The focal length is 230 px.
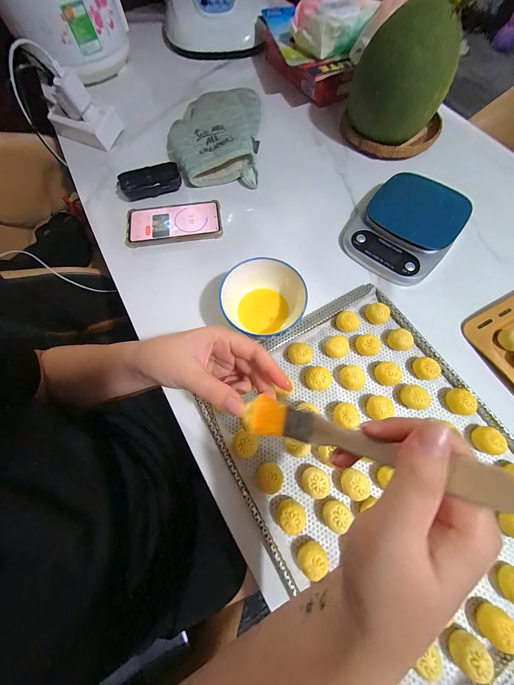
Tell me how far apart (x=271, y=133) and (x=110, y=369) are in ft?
1.822

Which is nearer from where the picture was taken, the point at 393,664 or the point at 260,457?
the point at 393,664

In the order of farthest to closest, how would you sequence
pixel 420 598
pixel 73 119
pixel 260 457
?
pixel 73 119 > pixel 260 457 > pixel 420 598

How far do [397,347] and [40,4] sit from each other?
933 millimetres

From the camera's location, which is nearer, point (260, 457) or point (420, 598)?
point (420, 598)

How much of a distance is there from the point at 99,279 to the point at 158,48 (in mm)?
663

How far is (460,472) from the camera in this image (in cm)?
11.0

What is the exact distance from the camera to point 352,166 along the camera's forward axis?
1.476ft

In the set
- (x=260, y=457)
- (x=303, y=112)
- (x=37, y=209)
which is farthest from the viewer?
(x=37, y=209)

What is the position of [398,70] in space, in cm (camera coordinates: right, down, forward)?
(23.7, -45.7, 38.8)

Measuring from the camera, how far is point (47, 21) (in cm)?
46.9

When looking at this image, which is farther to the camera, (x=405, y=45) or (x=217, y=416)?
(x=405, y=45)

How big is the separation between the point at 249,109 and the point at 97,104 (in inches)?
11.71

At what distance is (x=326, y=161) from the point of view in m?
0.451

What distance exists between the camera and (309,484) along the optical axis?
25.7 cm

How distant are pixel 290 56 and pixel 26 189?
77.4cm

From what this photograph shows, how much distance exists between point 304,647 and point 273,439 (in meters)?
0.165

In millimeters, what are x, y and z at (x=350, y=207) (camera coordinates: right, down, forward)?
(170, -246, 422)

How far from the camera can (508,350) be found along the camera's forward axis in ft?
1.056

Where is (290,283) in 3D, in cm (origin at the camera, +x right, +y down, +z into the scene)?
(4.8, -8.4, 33.0)

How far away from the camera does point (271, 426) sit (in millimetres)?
169

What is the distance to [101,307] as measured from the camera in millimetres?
544

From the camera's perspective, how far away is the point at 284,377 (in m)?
0.190
